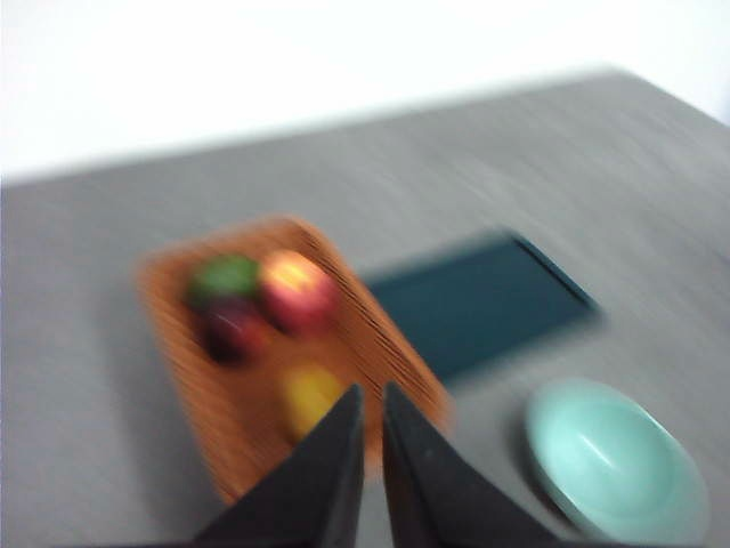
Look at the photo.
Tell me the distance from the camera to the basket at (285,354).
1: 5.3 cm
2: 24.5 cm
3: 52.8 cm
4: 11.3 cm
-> 3
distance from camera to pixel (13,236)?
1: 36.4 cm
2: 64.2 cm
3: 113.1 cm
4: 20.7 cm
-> 2
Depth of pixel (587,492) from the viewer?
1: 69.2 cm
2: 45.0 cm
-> 2
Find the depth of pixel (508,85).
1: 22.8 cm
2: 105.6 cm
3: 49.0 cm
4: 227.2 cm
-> 2
